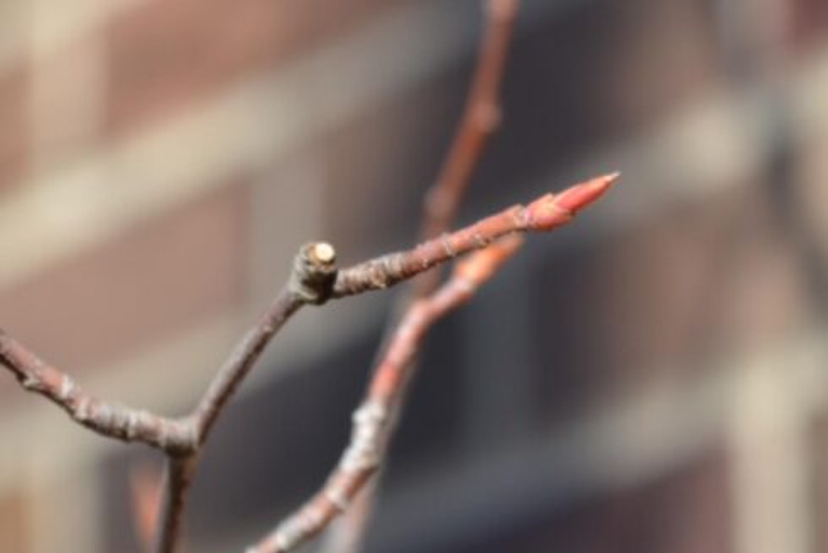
From where the picture was taken, the out-of-focus branch at <354, 455> is about 46.8 cm away.
Going straight from the pointed terminal bud at <568, 202> to the out-of-focus branch at <354, 455> covers 8.9 cm.
In the real world, the longest dimension of the pointed terminal bud at <568, 202> is about 1.1 cm.
